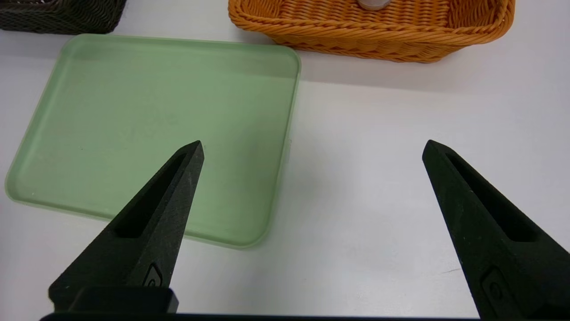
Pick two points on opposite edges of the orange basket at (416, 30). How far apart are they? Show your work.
Physical size ~ 25.2 cm
Opposite edges: (255, 31), (506, 31)
Size in pixels = 506 - 255 = 251 px
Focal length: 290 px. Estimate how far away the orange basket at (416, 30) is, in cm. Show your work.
Distance = focal length * physical size / size in pixels = 290 * 25.2 / 251 = 29.1 cm
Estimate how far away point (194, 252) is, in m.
0.343
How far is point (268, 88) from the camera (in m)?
0.391
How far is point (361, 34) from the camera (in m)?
0.298
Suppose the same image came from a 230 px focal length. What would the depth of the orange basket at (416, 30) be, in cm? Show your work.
Distance = focal length * physical size / size in pixels = 230 * 25.2 / 251 = 23.1 cm
